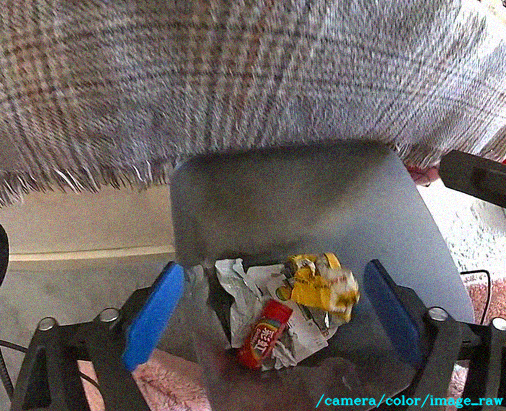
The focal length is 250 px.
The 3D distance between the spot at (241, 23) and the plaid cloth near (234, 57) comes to 2 centimetres.
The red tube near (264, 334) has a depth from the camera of 11 centimetres.
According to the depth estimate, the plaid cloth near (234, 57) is 10 centimetres from the camera.
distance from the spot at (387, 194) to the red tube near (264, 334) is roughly 13 centimetres
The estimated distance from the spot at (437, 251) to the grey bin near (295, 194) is 12 centimetres.
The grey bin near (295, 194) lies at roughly 16 centimetres from the camera.
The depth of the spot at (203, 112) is 12 centimetres.
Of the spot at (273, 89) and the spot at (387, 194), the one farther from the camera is the spot at (387, 194).
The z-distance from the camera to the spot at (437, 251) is 15 centimetres.
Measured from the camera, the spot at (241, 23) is 8 centimetres away.
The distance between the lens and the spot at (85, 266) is 30 centimetres.
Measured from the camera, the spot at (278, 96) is 12 centimetres away.
